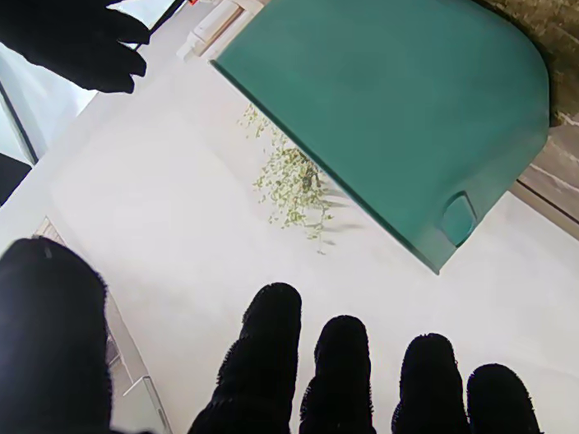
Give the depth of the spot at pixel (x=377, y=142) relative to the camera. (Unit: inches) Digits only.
10.9

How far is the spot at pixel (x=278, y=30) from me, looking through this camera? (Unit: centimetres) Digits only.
35.1

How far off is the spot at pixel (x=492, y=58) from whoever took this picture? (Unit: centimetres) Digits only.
27.2

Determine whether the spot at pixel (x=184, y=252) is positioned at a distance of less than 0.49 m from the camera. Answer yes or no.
no

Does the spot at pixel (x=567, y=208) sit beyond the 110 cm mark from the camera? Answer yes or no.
no

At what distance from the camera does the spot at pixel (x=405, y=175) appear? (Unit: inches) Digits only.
10.6

